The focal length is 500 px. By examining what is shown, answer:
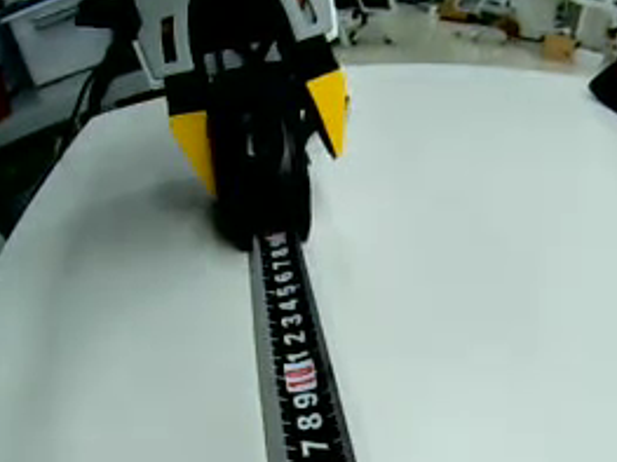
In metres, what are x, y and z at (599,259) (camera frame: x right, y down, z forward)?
(0.149, 0.005, 0.229)

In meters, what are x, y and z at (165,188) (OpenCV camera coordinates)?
(-0.099, -0.034, 0.340)

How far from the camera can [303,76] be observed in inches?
10.45

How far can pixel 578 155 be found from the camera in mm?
333

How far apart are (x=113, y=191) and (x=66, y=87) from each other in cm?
96.1

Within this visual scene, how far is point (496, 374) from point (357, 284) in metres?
0.07

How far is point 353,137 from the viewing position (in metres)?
0.37

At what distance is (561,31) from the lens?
345.3 centimetres

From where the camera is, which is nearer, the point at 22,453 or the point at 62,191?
the point at 22,453

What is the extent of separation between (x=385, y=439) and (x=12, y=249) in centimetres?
29.0

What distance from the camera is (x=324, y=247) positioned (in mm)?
251

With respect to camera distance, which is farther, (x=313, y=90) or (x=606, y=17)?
(x=606, y=17)

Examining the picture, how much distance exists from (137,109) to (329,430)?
1.610ft

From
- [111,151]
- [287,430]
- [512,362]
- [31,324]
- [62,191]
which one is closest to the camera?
[287,430]

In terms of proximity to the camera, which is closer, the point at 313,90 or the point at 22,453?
the point at 22,453

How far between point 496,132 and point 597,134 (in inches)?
3.95

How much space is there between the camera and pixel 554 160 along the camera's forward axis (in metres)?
0.32

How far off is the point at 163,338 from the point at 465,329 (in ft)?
0.42

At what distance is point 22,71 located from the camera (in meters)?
1.22

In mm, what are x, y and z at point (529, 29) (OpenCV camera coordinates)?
(1645, -1764, 3545)

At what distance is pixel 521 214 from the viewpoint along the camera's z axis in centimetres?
26.4

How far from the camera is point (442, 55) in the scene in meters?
3.08

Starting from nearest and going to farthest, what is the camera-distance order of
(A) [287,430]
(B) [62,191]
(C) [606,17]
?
(A) [287,430] < (B) [62,191] < (C) [606,17]
